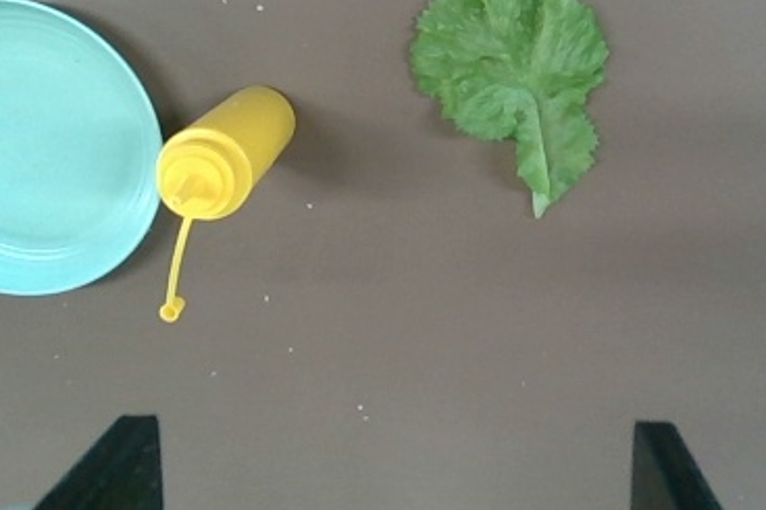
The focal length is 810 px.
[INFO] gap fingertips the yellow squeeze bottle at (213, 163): 0.251 meters
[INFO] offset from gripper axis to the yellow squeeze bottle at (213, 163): left: 0.104 meters, then up: 0.026 meters
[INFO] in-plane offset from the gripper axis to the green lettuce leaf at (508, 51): right: 0.047 meters, then up: 0.080 meters
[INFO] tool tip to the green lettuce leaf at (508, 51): 0.377 meters
